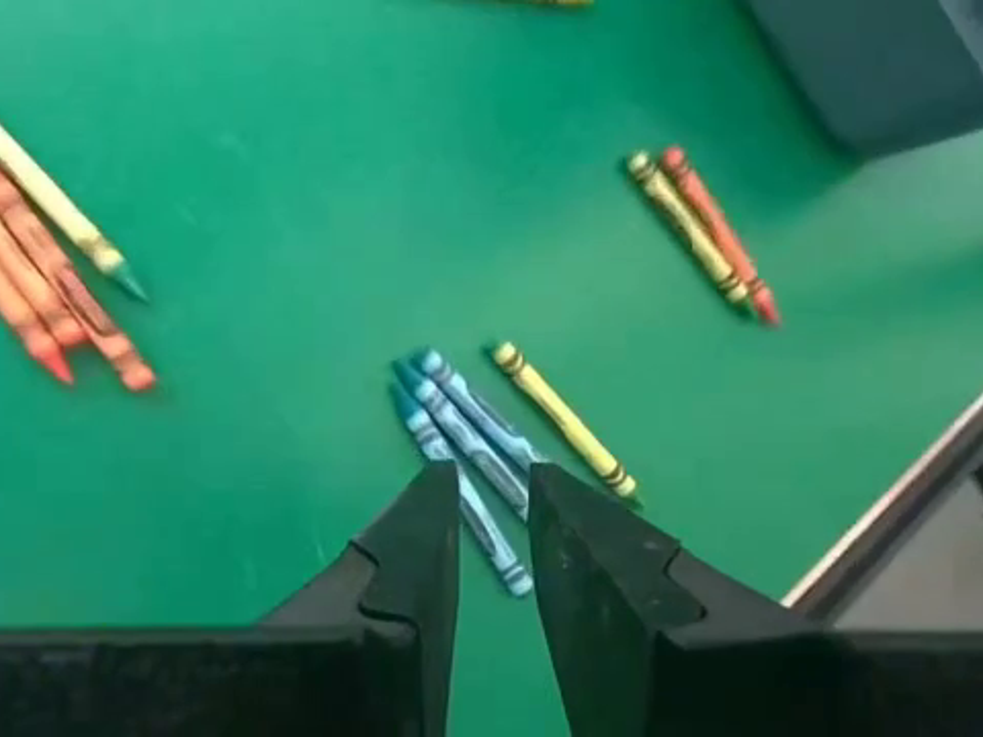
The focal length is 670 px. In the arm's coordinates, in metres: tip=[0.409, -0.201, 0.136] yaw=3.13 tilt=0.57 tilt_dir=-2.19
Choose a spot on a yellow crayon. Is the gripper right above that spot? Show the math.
Yellow crayon: pixel (504, 355)
Spot straight below the gripper: (334, 468)
Error right in the picture ≈ 0.063 m
Error up in the picture ≈ 0.042 m
Picture right, in the arm's axes = (cos(yaw), sin(yaw)) = (cos(3.13), sin(3.13)) = (-1.000, 0.012)
Picture up, in the arm's axes = (-sin(yaw), cos(yaw)) = (-0.012, -1.000)
Move = error right * picture right + error up * picture up = 0.063 * (-1.000, 0.012) + 0.042 * (-0.012, -1.000) = (-0.064, -0.041) m
New position = tip + move = (0.409, -0.201) + (-0.064, -0.041) = (0.345, -0.242) m
Length of the move = sqrt((-0.064)^2 + (-0.041)^2) = 0.076 m
Lined up (within 0.02 m)? 0.076 >= 0.02, so no
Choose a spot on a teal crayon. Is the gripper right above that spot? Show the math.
Teal crayon: pixel (508, 441)
Spot straight below the gripper: (334, 468)
Error right in the picture ≈ 0.064 m
Error up in the picture ≈ 0.010 m
Picture right, in the arm's axes = (cos(yaw), sin(yaw)) = (cos(3.13), sin(3.13)) = (-1.000, 0.012)
Picture up, in the arm's axes = (-sin(yaw), cos(yaw)) = (-0.012, -1.000)
Move = error right * picture right + error up * picture up = 0.064 * (-1.000, 0.012) + 0.010 * (-0.012, -1.000) = (-0.064, -0.009) m
New position = tip + move = (0.409, -0.201) + (-0.064, -0.009) = (0.345, -0.210) m
Length of the move = sqrt((-0.064)^2 + (-0.009)^2) = 0.065 m
Lined up (within 0.02 m)? 0.065 >= 0.02, so no
